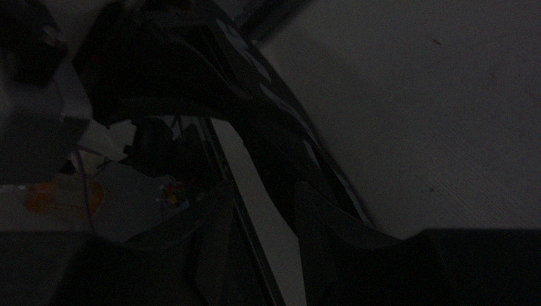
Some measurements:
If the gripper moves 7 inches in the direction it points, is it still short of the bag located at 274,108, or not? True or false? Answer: false
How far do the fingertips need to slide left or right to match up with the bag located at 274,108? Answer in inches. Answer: 0.3 inches to the right
